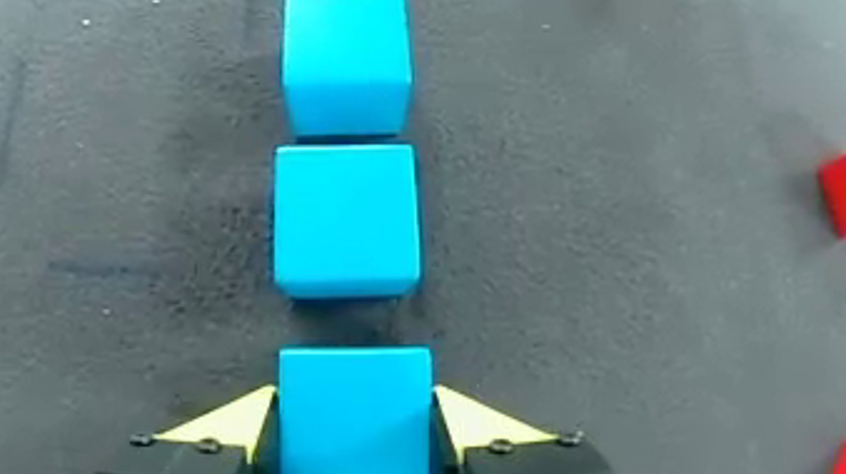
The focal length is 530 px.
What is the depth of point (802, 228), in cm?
14.2
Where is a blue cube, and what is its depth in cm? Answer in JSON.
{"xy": [343, 58], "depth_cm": 12.3}
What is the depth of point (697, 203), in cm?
14.4
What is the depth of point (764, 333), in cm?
13.1
